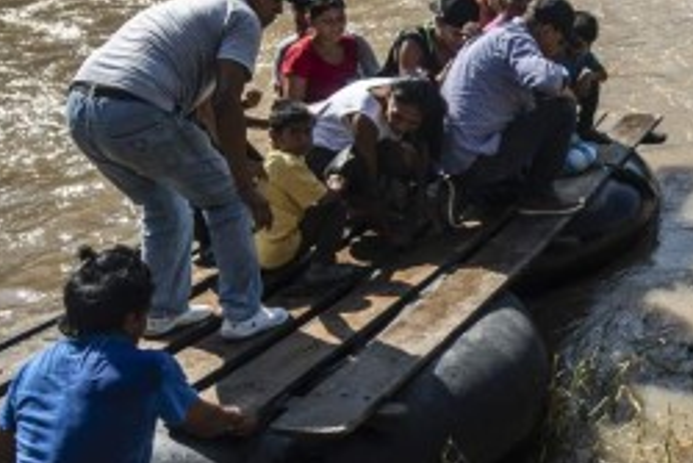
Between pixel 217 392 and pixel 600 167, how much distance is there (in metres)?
2.90

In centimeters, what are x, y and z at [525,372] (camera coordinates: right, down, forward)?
(63, 50, 462)

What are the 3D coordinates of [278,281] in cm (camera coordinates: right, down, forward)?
(-27, 20, 535)

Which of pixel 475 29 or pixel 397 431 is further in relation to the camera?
pixel 475 29

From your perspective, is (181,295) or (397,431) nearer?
(397,431)

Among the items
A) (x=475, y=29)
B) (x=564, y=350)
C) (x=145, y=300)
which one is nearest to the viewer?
(x=145, y=300)

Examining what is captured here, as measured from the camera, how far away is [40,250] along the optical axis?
23.1ft

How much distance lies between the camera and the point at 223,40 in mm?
4501

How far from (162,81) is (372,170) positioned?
130cm

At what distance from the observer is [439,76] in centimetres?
667

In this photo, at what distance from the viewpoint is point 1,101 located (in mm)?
9621

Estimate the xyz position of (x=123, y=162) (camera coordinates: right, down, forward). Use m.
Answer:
(-0.74, -0.23, 4.59)

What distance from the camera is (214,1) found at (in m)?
4.54

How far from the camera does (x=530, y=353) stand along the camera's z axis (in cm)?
473

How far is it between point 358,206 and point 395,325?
2.96 feet

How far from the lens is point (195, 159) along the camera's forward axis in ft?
15.0

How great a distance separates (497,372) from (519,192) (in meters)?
1.71

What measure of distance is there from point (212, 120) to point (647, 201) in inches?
111

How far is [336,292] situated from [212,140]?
30.0 inches

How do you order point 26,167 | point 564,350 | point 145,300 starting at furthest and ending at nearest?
point 26,167
point 564,350
point 145,300

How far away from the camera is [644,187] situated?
6.73m

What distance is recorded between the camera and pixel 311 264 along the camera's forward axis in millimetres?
5420
